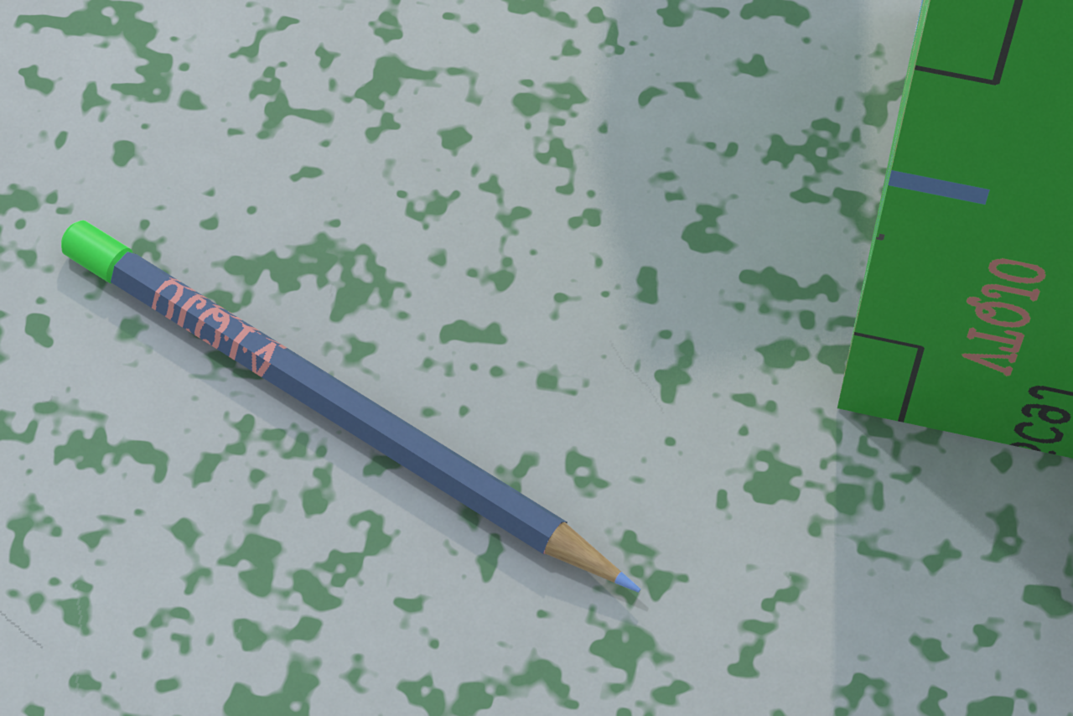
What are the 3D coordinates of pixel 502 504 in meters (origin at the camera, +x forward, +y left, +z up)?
(0.416, 0.006, -0.027)

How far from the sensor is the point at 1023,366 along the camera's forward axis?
406 millimetres

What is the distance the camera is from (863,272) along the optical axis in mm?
450

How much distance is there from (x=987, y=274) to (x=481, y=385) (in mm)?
103

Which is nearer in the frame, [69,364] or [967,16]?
[967,16]

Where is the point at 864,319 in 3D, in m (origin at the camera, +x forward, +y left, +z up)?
(0.405, -0.058, 0.007)

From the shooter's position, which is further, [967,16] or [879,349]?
[879,349]

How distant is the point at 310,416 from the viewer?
0.43m

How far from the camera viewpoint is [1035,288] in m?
0.38

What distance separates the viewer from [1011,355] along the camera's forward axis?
40.4cm

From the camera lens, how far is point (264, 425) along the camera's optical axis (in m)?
0.43

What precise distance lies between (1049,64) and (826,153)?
13.1 centimetres

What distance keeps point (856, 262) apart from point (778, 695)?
0.09 m

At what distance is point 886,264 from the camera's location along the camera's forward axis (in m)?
0.39

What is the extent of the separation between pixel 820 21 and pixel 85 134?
155 mm

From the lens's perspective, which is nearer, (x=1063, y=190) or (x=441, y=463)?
(x=1063, y=190)

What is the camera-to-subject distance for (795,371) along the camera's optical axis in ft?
1.44
